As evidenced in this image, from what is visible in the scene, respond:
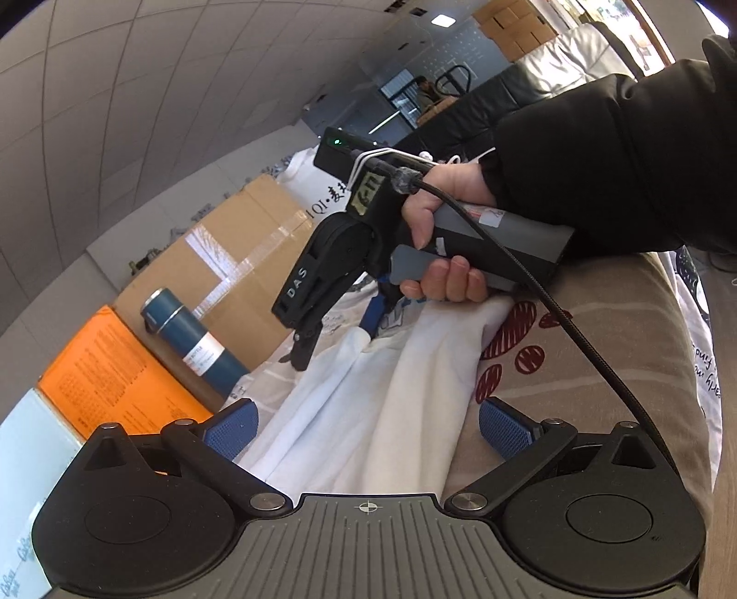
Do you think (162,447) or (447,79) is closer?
(162,447)

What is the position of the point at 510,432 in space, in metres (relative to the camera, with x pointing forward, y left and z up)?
(0.106, -0.048, -0.039)

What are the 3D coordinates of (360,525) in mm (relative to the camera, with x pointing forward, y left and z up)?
(54, 2, -37)

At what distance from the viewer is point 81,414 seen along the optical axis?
399 millimetres

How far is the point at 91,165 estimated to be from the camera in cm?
198.0

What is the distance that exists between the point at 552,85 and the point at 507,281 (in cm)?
147.4

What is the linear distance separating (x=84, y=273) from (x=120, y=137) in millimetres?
1866

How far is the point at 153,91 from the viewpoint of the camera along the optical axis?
191.1 cm

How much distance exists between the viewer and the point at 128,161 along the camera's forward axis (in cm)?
247.8

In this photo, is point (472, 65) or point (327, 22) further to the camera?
point (472, 65)

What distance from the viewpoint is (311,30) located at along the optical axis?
9.025 ft

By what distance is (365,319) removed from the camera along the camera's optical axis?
32.0cm

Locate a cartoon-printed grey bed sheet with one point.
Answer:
[594, 368]

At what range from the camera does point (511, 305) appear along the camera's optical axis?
20.1 centimetres

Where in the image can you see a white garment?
(382, 406)

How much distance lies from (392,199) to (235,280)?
0.467m

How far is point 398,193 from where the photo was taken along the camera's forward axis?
0.684 feet

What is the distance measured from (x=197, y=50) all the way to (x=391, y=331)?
2.987m

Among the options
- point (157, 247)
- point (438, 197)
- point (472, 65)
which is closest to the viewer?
point (438, 197)
